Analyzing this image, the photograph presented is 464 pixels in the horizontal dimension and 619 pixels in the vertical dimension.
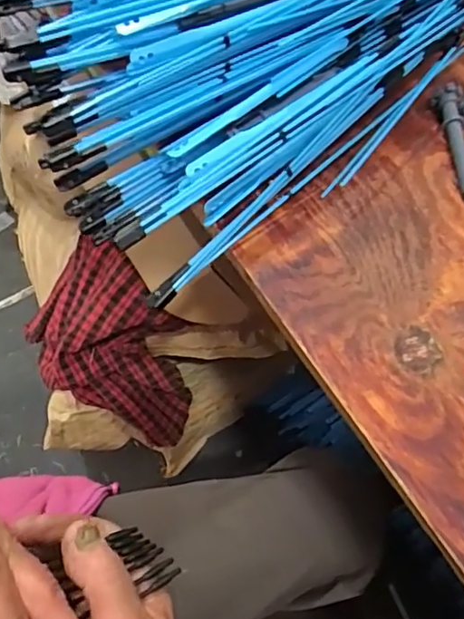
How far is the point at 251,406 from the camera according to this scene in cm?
99.9

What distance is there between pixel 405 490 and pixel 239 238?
0.604 feet

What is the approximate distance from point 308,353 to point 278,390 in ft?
2.22

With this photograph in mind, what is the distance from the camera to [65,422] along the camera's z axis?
82.3cm

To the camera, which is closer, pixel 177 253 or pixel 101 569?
pixel 101 569

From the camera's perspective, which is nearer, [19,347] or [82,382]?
[82,382]

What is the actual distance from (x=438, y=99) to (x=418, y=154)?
47 millimetres

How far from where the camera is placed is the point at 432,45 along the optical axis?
0.40 meters

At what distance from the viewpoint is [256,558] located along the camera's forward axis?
0.48 meters

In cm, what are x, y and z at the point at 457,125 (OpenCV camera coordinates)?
(16.2, -13.2, 41.3)

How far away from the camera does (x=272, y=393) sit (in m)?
1.01

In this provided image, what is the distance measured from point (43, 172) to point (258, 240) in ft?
1.84

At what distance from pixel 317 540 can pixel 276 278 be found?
25.8 cm

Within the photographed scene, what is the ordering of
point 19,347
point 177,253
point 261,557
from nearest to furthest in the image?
point 261,557 < point 177,253 < point 19,347

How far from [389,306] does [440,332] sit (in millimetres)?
34

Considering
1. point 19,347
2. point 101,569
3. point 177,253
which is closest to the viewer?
point 101,569

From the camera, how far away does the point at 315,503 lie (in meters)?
0.51

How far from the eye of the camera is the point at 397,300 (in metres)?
0.36

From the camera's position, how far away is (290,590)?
494mm

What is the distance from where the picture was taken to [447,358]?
0.34m

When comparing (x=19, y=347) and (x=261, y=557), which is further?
(x=19, y=347)

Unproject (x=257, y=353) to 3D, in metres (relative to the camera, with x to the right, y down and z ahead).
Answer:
(0.036, 0.061, 0.795)

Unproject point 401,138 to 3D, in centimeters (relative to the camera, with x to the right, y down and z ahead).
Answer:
(12.4, -12.6, 42.1)
